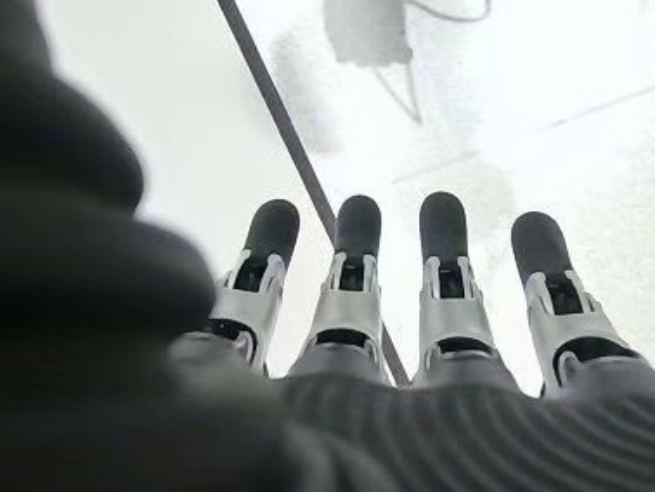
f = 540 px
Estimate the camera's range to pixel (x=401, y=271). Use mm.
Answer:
636 millimetres
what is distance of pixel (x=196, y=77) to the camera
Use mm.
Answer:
439 millimetres
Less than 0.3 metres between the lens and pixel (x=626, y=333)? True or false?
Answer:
false
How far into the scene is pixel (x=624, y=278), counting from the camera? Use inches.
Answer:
22.6 inches
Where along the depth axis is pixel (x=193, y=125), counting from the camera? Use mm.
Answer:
415 millimetres
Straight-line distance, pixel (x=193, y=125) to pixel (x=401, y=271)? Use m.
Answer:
0.316 metres
